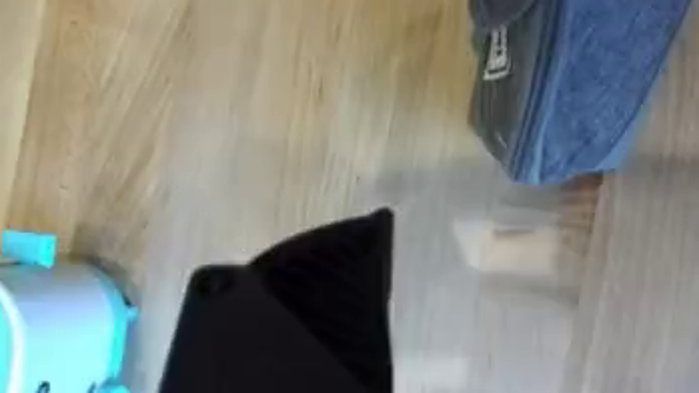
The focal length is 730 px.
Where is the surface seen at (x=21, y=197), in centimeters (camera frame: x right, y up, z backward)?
(-18.8, -0.1, -43.3)

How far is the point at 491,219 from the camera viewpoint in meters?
0.352

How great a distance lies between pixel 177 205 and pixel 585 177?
0.706 feet

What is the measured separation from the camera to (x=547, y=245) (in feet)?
1.126

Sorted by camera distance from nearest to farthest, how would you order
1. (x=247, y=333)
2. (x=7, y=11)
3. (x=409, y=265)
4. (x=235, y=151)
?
(x=247, y=333)
(x=409, y=265)
(x=235, y=151)
(x=7, y=11)

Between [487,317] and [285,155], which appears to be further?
[285,155]

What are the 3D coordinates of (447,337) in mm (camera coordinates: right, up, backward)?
(48, -69, -355)

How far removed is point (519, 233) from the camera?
34.7cm

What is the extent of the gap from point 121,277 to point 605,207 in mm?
260

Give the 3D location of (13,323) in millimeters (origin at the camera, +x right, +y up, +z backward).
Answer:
(-143, -54, -321)

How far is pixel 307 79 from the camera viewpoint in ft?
1.258

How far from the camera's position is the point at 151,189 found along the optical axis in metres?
0.408

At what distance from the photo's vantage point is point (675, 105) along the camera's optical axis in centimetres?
32.9

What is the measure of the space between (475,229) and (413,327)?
0.058 metres

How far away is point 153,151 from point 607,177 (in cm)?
24.1

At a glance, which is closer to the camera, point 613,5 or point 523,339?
point 613,5

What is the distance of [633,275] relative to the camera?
331mm

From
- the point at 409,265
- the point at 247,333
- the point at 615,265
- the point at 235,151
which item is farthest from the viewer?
the point at 235,151

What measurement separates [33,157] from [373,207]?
0.205 m

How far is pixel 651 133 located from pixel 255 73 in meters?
0.203

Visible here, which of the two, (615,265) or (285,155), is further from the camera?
(285,155)

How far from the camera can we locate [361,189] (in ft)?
1.220

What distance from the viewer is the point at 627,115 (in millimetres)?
304
